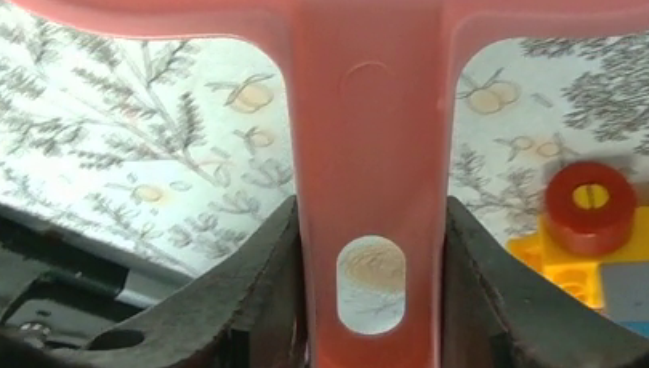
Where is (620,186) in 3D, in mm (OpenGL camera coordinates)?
(89, -1, -203)

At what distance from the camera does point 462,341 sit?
4.34 inches

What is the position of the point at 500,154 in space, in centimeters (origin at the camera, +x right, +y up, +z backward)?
(5.5, 0.9, -21.3)

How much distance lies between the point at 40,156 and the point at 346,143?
157 millimetres

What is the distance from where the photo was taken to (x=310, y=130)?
0.114m

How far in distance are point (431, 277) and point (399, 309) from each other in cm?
1.1

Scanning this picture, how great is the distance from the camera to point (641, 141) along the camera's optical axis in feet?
0.660

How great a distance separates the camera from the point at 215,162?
23.1 centimetres

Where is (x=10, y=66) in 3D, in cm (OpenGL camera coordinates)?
(-8.9, 3.4, -20.2)

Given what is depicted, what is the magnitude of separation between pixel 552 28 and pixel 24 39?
14.7 centimetres

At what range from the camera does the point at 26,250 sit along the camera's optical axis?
29.7cm

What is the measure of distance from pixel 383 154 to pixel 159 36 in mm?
41

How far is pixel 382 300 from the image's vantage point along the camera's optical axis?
0.441ft

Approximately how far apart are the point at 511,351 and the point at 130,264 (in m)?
0.250

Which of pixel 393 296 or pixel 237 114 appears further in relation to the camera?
pixel 237 114

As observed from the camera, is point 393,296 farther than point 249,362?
Yes

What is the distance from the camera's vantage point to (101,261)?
303mm

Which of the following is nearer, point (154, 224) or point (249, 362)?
point (249, 362)

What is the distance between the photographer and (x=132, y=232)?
0.274 m

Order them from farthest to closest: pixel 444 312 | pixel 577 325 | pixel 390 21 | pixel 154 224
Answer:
pixel 154 224, pixel 444 312, pixel 390 21, pixel 577 325

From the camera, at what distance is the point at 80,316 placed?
12.32 inches

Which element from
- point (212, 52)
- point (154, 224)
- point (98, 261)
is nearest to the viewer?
point (212, 52)

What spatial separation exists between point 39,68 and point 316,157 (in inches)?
4.71
